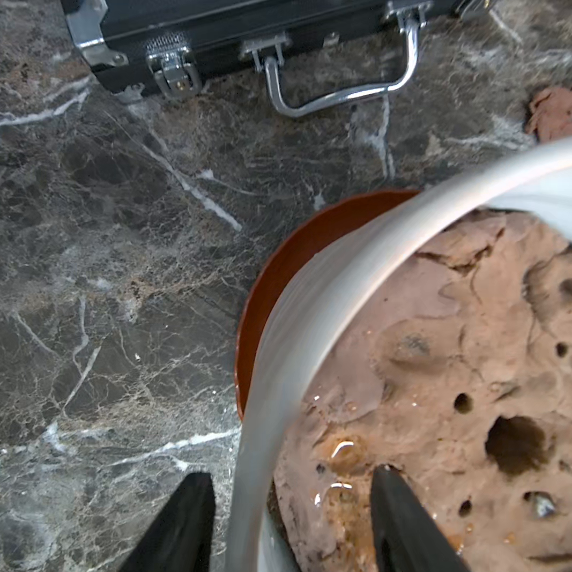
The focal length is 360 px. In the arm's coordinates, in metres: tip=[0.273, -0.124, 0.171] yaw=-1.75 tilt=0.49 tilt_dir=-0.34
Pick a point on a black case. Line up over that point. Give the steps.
Black case: at (162, 30)
Going straight down, the gripper lands at: (282, 428)
Error right in the image: about -0.059 m
Error up in the image: about 0.174 m
Image right, in the arm's axes = (cos(yaw), sin(yaw)) = (cos(-1.75), sin(-1.75)) = (-0.178, -0.984)
Image up, in the arm's axes = (-sin(yaw), cos(yaw)) = (0.984, -0.178)
Move = error right * image right + error up * image up = -0.059 * (-0.178, -0.984) + 0.174 * (0.984, -0.178) = (0.182, 0.027) m
Goal = tip + move = (0.273, -0.124) + (0.182, 0.027) = (0.455, -0.097) m
Distance to move = sqrt(0.182^2 + 0.027^2) = 0.184 m
Lined up to begin with (within 0.02 m)? 0.184 >= 0.02, so no
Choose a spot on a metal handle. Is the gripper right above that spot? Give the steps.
Metal handle: at (413, 14)
Going straight down, the gripper lands at: (282, 428)
Error right in the image: about 0.088 m
Error up in the image: about 0.211 m
Image right, in the arm's axes = (cos(yaw), sin(yaw)) = (cos(-1.75), sin(-1.75)) = (-0.178, -0.984)
Image up, in the arm's axes = (-sin(yaw), cos(yaw)) = (0.984, -0.178)
Move = error right * image right + error up * image up = 0.088 * (-0.178, -0.984) + 0.211 * (0.984, -0.178) = (0.192, -0.124) m
Goal = tip + move = (0.273, -0.124) + (0.192, -0.124) = (0.465, -0.248) m
Distance to move = sqrt(0.192^2 + (-0.124)^2) = 0.229 m
Lined up (within 0.02 m)? 0.229 >= 0.02, so no
